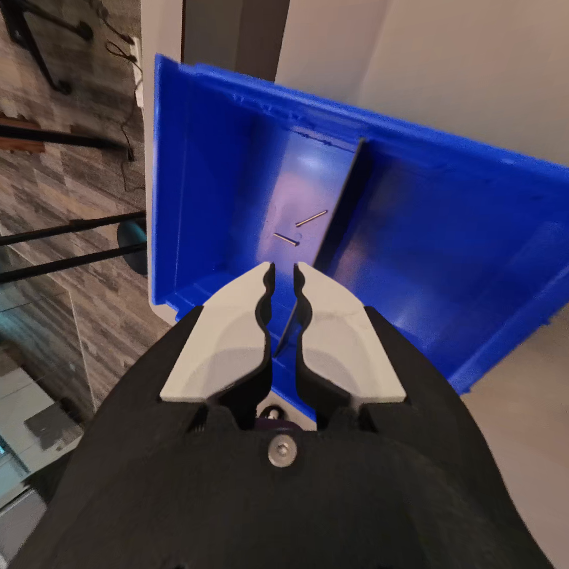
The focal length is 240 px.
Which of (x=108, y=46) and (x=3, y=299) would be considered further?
(x=3, y=299)

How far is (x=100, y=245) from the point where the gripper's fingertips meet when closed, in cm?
233.4

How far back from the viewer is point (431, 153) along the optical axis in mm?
126

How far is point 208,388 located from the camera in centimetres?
6.4

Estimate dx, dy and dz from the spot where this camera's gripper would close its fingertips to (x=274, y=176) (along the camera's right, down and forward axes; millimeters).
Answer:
(-10, -104, 110)

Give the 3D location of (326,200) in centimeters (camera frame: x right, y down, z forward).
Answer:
(4.2, -8.3, 23.6)

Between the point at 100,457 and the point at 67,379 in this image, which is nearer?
the point at 100,457

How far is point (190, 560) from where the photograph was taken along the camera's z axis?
37 mm

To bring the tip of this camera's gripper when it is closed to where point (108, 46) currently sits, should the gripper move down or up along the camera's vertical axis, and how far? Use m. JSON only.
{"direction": "up", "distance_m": 1.211}

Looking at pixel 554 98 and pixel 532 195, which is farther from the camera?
pixel 554 98

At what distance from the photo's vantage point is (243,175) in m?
0.270

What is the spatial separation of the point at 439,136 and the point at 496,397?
0.823 ft

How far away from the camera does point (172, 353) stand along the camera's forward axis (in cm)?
7.5

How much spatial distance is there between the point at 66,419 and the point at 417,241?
18.574 ft

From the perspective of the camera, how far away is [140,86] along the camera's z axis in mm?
1208

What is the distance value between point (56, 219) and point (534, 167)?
2.952 meters

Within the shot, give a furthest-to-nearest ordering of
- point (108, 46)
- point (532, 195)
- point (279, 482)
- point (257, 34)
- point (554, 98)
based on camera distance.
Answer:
point (108, 46)
point (257, 34)
point (554, 98)
point (532, 195)
point (279, 482)

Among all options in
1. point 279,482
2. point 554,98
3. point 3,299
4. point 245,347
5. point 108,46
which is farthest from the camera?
point 3,299

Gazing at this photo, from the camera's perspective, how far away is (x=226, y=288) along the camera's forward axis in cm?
10.4

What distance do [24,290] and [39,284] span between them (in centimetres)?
60.3

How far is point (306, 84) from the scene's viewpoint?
0.695 ft

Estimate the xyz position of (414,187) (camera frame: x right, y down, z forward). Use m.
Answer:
(0.109, -0.081, 0.200)

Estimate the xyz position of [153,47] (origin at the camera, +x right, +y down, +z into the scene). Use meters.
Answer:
(-0.148, -0.267, 0.270)

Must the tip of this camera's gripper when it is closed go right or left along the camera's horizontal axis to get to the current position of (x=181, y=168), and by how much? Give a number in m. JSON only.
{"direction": "left", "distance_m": 0.089}

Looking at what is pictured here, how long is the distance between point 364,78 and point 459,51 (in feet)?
0.206

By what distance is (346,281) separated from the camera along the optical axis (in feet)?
0.840

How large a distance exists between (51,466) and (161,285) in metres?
0.673
